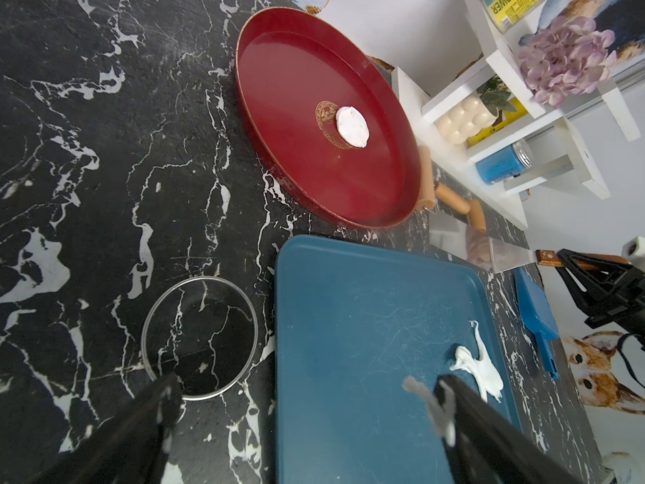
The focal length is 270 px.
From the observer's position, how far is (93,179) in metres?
0.184

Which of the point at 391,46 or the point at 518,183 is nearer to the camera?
the point at 391,46

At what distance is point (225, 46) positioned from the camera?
29.4 centimetres

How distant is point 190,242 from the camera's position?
0.694 ft

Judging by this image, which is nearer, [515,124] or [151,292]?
[151,292]

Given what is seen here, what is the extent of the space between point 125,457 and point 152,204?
0.583 feet

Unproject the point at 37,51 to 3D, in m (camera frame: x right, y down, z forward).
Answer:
(-0.209, -0.130, 0.184)

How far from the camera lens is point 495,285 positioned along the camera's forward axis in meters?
0.513

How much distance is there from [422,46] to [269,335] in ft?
1.859

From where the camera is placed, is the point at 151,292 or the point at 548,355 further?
the point at 548,355

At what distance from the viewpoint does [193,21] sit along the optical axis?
10.91 inches

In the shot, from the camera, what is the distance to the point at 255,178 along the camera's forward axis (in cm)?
26.7

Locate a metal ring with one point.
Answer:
(198, 337)

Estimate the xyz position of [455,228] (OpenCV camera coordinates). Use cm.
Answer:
(23.0, -2.3, 48.4)

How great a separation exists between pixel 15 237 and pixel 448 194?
1.674 ft

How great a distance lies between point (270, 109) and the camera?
304mm

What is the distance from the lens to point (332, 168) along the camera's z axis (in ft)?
1.113
